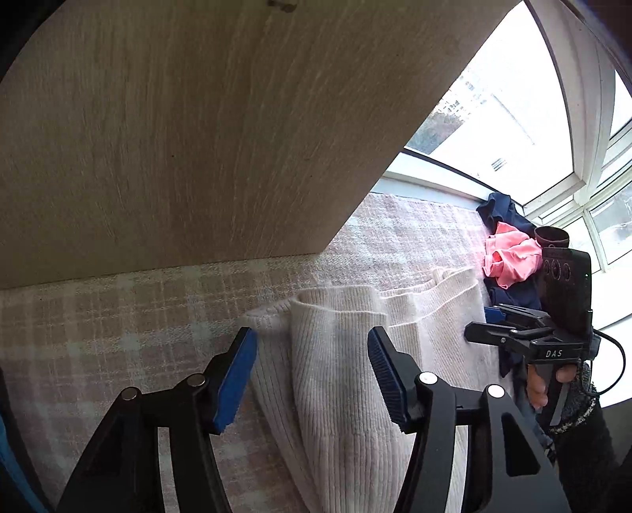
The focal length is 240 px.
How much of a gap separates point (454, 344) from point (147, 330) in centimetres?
23.5

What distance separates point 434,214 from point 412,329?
6.67 inches

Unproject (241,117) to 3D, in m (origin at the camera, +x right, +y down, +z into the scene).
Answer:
(-0.023, -0.049, 0.066)

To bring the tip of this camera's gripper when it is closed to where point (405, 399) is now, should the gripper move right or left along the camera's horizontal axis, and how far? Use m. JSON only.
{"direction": "right", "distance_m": 0.031}

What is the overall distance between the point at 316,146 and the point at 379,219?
0.146m

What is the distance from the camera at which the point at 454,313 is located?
0.659ft

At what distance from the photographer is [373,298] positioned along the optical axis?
0.535ft

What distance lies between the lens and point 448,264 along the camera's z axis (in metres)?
0.239

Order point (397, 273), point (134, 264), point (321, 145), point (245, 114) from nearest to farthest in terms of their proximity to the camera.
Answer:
point (245, 114)
point (321, 145)
point (134, 264)
point (397, 273)

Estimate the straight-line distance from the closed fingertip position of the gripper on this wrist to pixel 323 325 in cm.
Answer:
0.7

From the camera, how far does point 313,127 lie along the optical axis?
77 millimetres

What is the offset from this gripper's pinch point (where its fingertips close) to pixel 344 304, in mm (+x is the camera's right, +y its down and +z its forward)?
(20, -11, 21)

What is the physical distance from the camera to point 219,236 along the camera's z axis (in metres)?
0.118

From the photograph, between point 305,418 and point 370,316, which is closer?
point 305,418

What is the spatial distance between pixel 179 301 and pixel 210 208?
59 mm

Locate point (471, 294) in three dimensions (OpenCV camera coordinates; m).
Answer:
(0.170, 0.029, 0.219)

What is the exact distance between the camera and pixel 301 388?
11.6 cm

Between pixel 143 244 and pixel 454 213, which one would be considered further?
pixel 454 213

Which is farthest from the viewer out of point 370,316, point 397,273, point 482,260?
point 482,260

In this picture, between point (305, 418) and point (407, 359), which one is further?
point (305, 418)

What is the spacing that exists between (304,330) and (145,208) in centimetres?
9.9

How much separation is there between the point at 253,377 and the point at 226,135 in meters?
0.116

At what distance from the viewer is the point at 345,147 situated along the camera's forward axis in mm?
92

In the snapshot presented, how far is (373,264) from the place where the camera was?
19.2 cm

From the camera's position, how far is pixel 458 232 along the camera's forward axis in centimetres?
28.5

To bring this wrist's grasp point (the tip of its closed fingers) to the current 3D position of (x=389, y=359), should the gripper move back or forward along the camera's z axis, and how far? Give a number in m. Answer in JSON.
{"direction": "back", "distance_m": 0.042}

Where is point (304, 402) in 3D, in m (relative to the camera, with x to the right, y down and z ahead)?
(-0.004, 0.070, 0.113)
